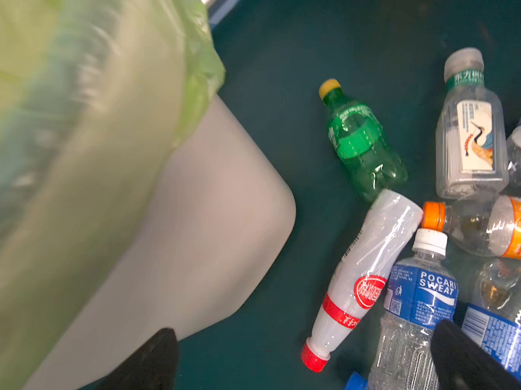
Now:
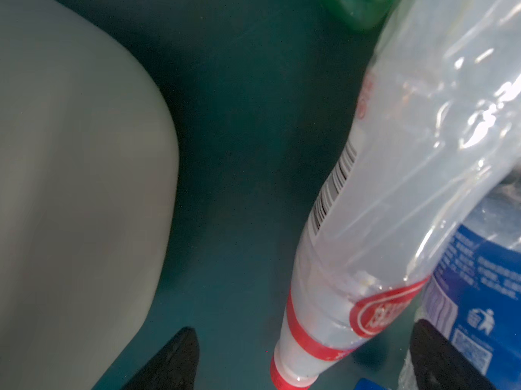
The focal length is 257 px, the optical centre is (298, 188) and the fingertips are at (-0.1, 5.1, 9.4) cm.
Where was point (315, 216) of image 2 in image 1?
[345, 252]
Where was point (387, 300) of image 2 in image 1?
[367, 280]
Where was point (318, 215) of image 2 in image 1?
[347, 251]
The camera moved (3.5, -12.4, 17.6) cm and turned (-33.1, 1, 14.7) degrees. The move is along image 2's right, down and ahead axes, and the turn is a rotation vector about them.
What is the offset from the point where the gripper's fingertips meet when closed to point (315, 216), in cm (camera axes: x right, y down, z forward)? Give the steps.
In image 1: (345, 252)
Lens distortion: small, but non-square pixels can throw off triangulation
Depth by eye ≈ 9.6 cm
Right of the camera = (x - centre x) * depth / focal length = (315 - 298) * 9.6 / 257 = 0.6 cm
Down from the camera = (y - centre y) * depth / focal length = (216 - 188) * 9.6 / 257 = 1.0 cm
From the fingertips = (right, down, depth) - fingertips = (0.6, 1.0, 9.6) - (-0.1, 5.1, 9.4) = (0.7, -4.1, 0.2) cm
Would the fingertips close on that exact spot? no
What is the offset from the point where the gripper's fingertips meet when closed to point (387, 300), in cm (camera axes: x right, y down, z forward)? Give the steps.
In image 1: (367, 280)
Lens distortion: small
Without the rotation = (367, 280) rotated by (33.1, -1, -14.7) degrees = (363, 109)
Shift in y = 109 - 300 = -191 px
Pixels from centre = 109 - 188 = -79 px
Depth = (focal length * move down - pixels from centre * move ahead) / shift = (257 * (-12.4) - (-79) * 17.6) / (-191) = (-3186.8 - (-1390.4)) / (-191) = -1796.4 / (-191) = 9.4 cm
Right of the camera ≈ 3.3 cm
Down from the camera ≈ 3.8 cm
From the fingertips = (right, down, depth) - fingertips = (3.3, 3.8, 9.4) - (-0.1, 5.1, 9.4) = (3.4, -1.3, 0.0) cm
Would the fingertips close on that exact spot? maybe
